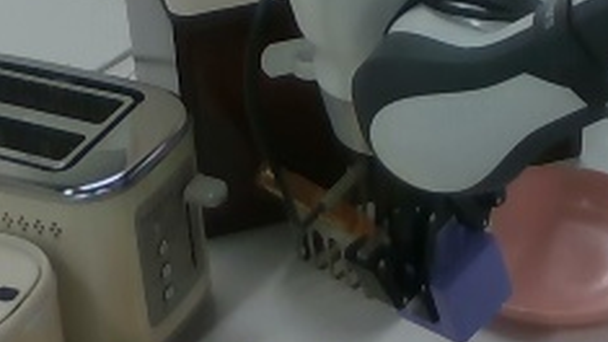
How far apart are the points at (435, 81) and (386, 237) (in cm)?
25.5
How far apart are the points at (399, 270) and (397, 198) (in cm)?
8.8
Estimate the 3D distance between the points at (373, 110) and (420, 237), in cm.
24.2
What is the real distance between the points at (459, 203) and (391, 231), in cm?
5.4
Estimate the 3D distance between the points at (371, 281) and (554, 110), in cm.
29.6
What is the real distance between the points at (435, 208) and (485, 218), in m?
0.06
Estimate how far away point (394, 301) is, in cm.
104.5
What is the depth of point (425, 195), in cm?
99.7
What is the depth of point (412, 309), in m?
1.08
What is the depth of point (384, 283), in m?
1.03
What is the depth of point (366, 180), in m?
1.01
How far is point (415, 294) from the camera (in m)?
1.06
